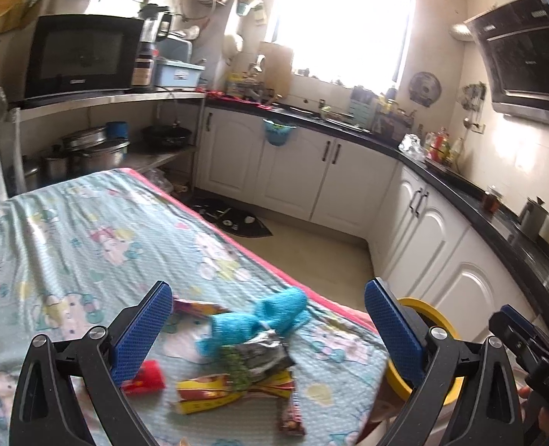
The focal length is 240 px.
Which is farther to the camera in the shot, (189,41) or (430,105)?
(430,105)

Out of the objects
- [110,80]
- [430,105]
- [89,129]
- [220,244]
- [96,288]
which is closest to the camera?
[96,288]

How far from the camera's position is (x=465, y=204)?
1.831 ft

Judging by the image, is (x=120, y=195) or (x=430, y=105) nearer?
(x=120, y=195)

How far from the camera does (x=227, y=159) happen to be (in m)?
1.489

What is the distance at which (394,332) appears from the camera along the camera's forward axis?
0.079m

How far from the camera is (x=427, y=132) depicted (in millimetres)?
1514

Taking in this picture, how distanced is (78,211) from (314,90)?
1816mm

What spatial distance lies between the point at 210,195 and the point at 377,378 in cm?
158.6

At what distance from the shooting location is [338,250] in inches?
60.75

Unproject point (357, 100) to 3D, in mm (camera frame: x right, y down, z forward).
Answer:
(669, -967, 1616)

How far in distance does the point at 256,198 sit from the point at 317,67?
1.207 meters

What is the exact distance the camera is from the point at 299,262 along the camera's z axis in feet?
4.482

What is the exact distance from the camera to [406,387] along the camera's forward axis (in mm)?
267

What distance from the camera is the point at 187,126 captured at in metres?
1.405

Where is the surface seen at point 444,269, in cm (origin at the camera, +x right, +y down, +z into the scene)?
(56.7, 15.5, 63.1)

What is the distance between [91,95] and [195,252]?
685 mm
